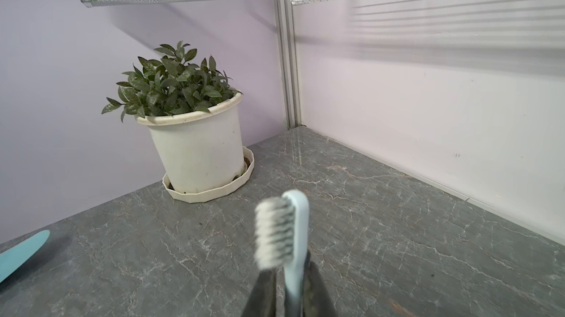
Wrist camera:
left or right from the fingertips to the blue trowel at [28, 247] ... left
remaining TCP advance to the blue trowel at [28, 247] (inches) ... 6.5
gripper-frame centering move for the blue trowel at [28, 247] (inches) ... left by 13.7, down by 7.0
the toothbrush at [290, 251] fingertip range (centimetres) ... 3.2
